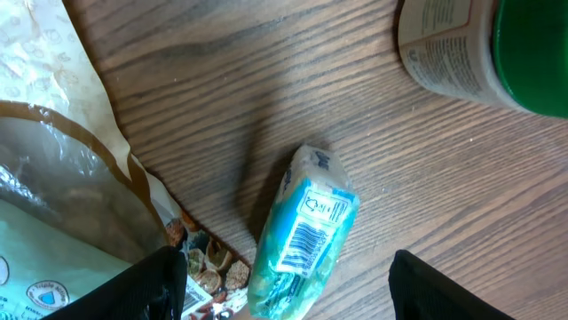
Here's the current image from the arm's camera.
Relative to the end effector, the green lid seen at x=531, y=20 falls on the right.
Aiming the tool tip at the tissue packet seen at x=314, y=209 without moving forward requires 1.2 cm right and 0.7 cm up.
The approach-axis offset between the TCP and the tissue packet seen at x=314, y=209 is 2.1 cm.
